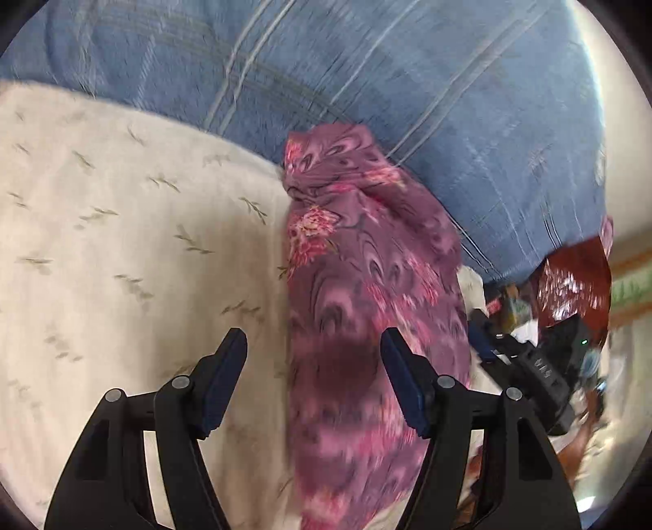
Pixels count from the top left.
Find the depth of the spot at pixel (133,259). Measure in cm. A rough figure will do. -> About 13 cm.
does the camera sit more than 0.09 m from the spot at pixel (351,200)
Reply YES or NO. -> YES.
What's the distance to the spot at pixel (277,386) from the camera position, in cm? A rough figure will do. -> The camera is 16 cm from the spot at pixel (277,386).
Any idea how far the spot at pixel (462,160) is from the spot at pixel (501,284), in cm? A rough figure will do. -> About 36 cm, straight-line.
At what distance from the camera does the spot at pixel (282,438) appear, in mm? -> 151 mm.
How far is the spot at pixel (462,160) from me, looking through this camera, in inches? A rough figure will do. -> Maybe 8 in.
